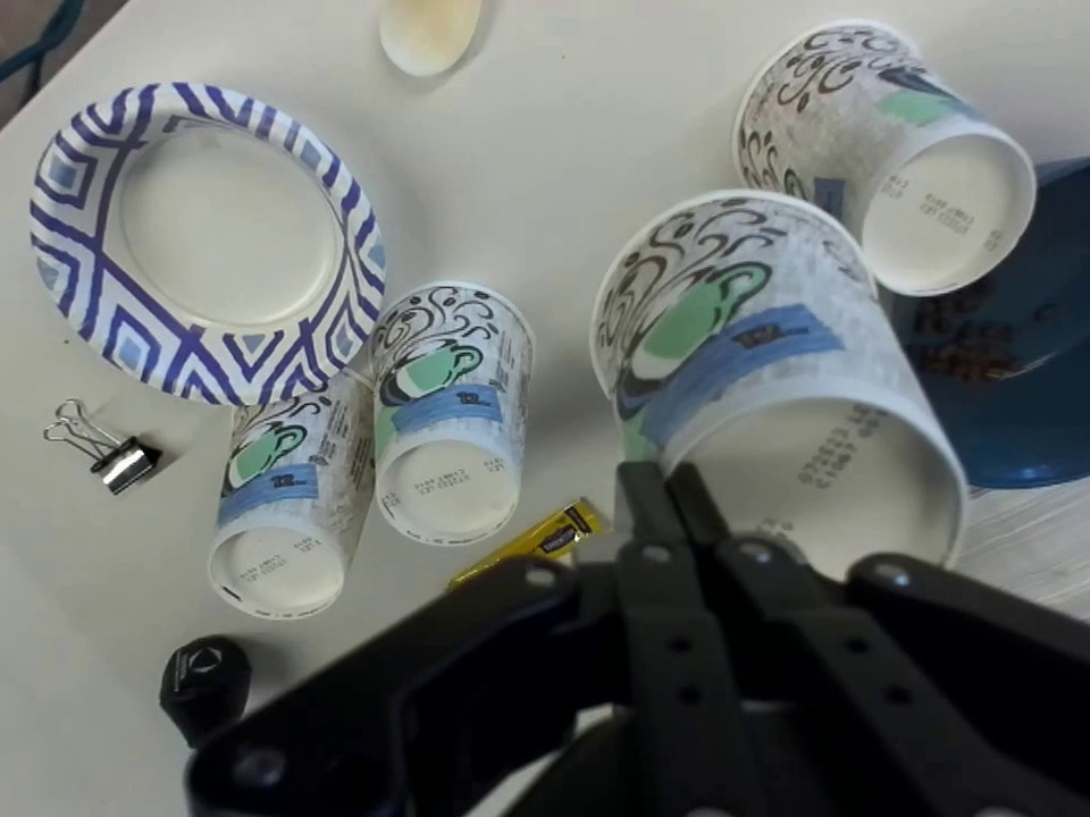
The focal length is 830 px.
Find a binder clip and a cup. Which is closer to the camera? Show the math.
Binder clip: pixel (122, 457), depth ≈ 46.1 cm
Cup: pixel (863, 140), depth ≈ 29.1 cm
Compare the depths: 29.1 < 46.1
Answer: cup
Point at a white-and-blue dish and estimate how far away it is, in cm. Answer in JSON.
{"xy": [232, 327], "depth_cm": 42.4}
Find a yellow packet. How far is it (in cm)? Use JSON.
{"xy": [545, 537], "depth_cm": 51.6}
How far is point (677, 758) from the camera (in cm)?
7.8
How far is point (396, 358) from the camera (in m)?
0.387
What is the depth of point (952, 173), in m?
0.278
